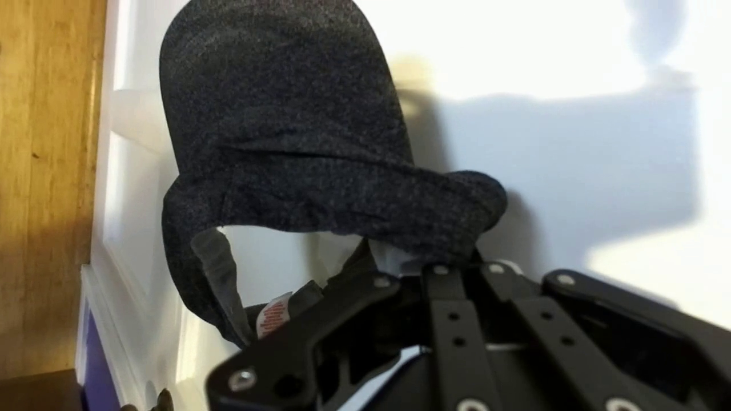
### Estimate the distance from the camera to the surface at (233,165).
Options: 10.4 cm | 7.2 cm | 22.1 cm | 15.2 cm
15.2 cm

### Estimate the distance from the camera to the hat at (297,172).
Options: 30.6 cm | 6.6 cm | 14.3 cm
14.3 cm

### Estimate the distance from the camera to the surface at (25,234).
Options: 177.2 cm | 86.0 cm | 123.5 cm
123.5 cm

